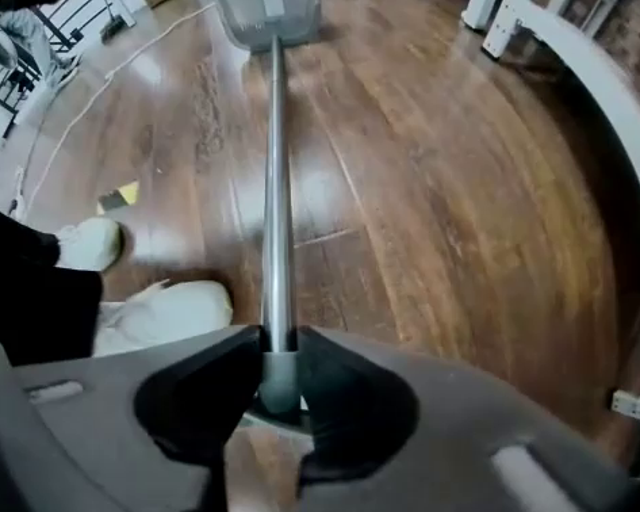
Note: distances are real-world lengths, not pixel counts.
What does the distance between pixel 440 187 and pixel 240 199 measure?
11.73 inches

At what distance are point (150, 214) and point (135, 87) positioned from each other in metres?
0.48

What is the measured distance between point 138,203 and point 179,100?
25.7 centimetres

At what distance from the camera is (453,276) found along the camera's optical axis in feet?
0.87

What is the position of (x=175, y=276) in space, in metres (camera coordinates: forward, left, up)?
(0.268, 0.219, -0.039)

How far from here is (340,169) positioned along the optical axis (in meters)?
0.28

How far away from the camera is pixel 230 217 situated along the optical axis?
277 mm

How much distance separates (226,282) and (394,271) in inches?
8.90

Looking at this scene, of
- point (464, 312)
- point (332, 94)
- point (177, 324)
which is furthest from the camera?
point (332, 94)

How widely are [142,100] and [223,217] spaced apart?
46.2cm

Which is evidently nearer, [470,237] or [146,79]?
[470,237]

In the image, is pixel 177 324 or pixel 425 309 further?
pixel 425 309

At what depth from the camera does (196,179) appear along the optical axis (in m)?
0.28

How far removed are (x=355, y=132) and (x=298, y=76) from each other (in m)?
0.18

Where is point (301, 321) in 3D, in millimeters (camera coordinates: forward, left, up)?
(263, 23, -85)

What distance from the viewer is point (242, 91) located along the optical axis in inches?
11.95

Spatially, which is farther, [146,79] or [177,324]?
[146,79]

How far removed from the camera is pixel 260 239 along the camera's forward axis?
274mm

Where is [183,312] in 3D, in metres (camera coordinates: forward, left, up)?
(0.224, 0.170, -0.077)

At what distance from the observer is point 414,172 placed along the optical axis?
0.920ft

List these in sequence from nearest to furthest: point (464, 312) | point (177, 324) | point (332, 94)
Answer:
point (177, 324), point (464, 312), point (332, 94)

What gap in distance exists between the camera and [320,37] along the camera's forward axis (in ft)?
1.06

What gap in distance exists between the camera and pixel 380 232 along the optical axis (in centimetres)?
27.3
